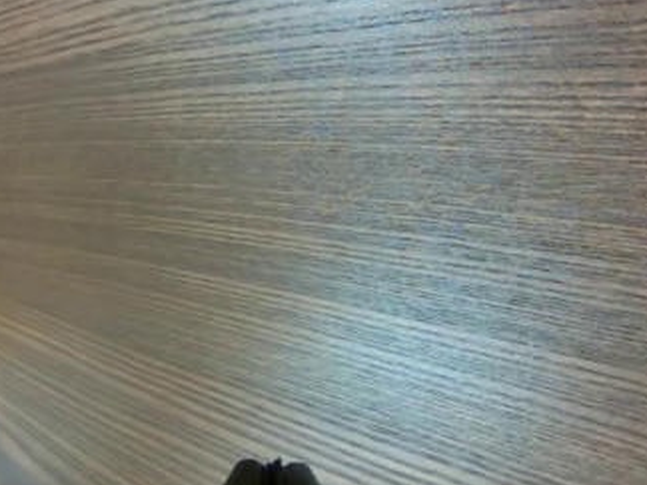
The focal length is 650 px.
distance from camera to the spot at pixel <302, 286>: 0.196m
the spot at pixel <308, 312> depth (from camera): 0.199m
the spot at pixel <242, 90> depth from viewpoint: 0.182m
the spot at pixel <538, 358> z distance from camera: 0.157m
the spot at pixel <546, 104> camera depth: 0.135m
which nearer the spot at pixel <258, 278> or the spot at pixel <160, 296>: the spot at pixel <258, 278>
